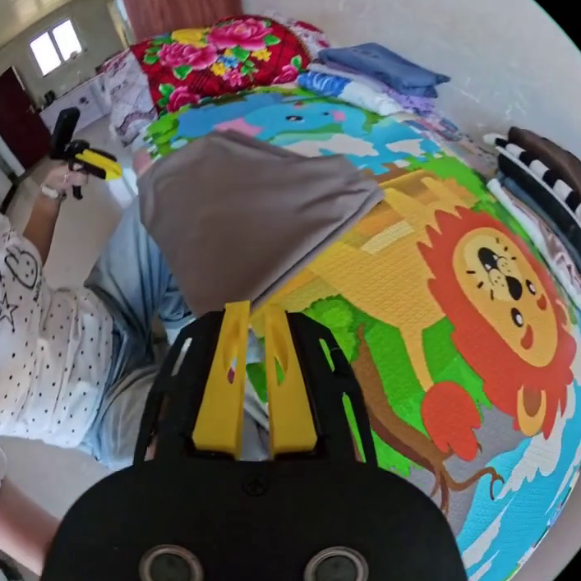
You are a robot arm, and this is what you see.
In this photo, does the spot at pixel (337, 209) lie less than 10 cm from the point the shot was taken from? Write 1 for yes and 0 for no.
0
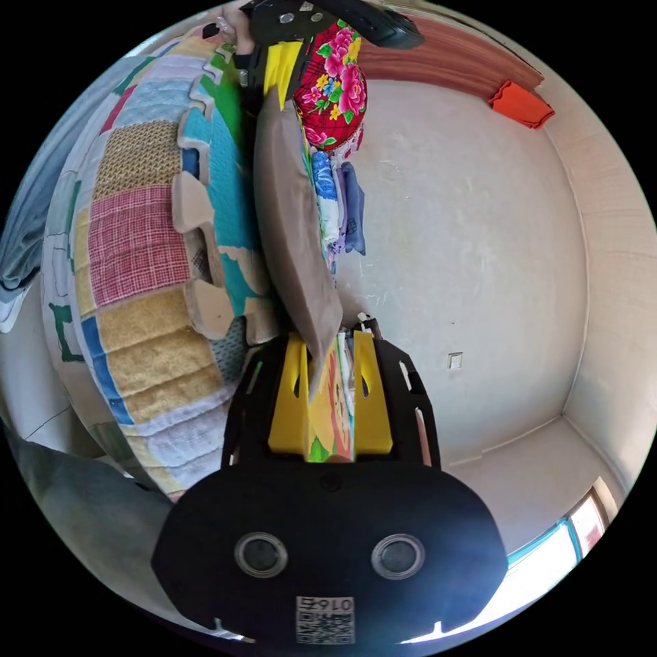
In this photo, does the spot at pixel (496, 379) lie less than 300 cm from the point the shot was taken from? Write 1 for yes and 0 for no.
1
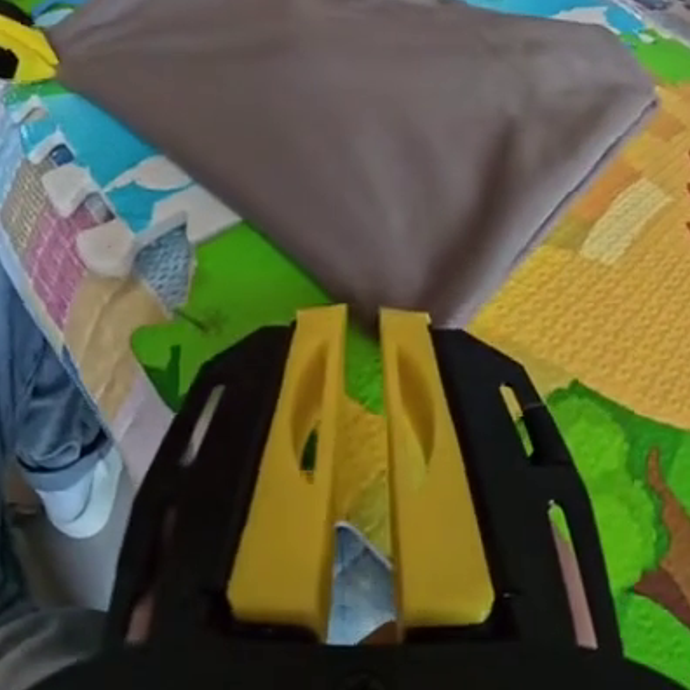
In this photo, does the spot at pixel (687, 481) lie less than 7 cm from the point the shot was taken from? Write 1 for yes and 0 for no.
0
